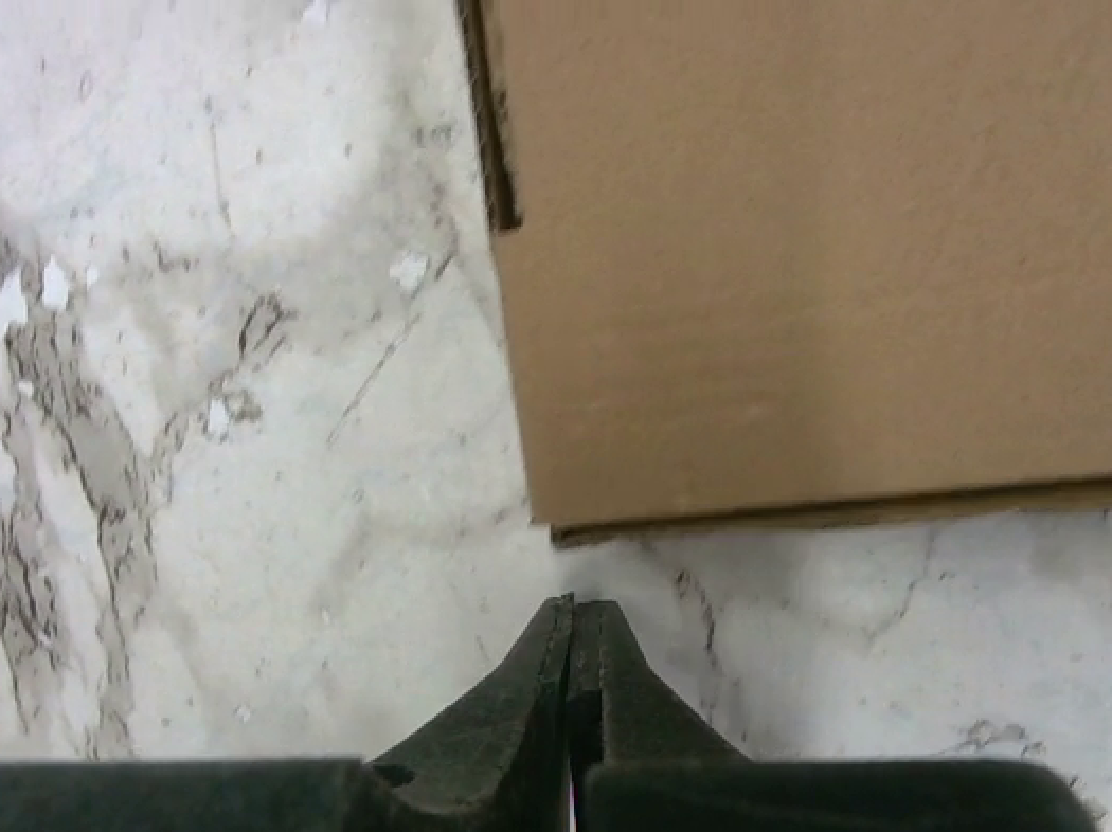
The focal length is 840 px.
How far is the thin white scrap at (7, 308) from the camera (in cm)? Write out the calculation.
True size ≈ 1.0 cm
Endpoints: (7, 276), (7, 333)
Apparent size = 333 − 276 = 57 px
Depth = focal length × true size ÷ apparent size = 840 × 1.0 ÷ 57 = 14.7 cm
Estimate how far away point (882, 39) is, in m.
0.10
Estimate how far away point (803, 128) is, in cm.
10.1
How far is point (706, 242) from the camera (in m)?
0.11
